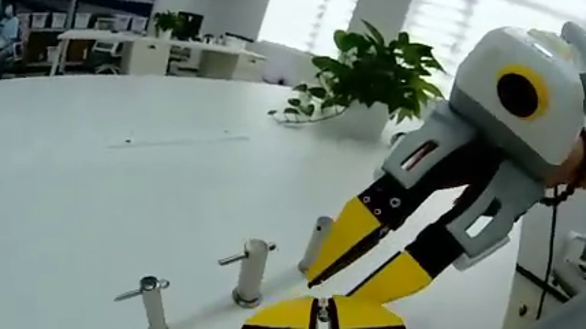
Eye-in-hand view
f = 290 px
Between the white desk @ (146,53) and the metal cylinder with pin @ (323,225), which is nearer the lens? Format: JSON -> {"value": "metal cylinder with pin"}
